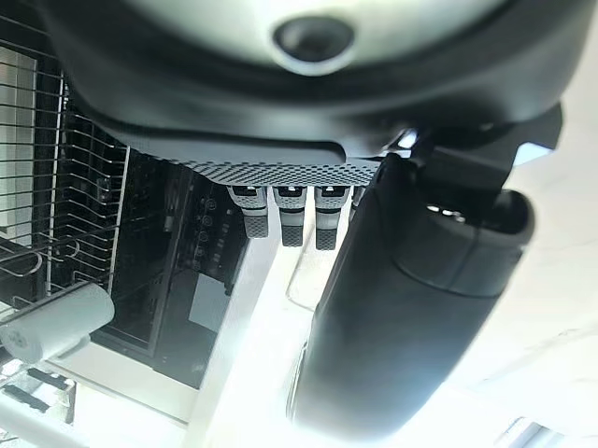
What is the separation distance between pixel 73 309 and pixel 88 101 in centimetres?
47.2

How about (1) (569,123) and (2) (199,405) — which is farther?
(1) (569,123)

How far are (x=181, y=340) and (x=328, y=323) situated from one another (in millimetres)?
457

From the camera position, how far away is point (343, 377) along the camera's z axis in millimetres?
83

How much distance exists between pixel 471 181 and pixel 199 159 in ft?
0.202

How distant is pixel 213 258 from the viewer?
0.407 meters

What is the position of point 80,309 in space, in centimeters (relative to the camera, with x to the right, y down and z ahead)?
(-33.2, 10.5, 40.7)

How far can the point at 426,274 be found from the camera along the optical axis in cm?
6.4

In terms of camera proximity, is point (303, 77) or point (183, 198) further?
point (183, 198)

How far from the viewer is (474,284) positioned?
6.3 cm

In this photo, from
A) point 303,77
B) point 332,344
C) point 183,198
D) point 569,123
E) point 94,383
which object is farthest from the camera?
point 569,123

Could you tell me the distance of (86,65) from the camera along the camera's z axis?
49 mm

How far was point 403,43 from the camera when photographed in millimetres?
45

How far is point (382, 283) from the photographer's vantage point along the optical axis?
6.9 centimetres

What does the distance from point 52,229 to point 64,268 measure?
6.4cm

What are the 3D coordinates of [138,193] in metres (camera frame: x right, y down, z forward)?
(-0.243, -0.059, 0.397)

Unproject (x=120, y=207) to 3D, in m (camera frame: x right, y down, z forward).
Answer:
(-0.276, -0.041, 0.407)

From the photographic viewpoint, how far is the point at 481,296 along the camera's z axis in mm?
65

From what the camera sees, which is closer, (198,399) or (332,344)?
(332,344)

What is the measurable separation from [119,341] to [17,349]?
5.52 inches

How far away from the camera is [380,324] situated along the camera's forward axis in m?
0.073

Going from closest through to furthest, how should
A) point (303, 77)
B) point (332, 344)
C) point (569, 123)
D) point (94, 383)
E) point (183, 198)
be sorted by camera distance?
point (303, 77) < point (332, 344) < point (183, 198) < point (94, 383) < point (569, 123)

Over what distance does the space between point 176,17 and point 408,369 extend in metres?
0.090
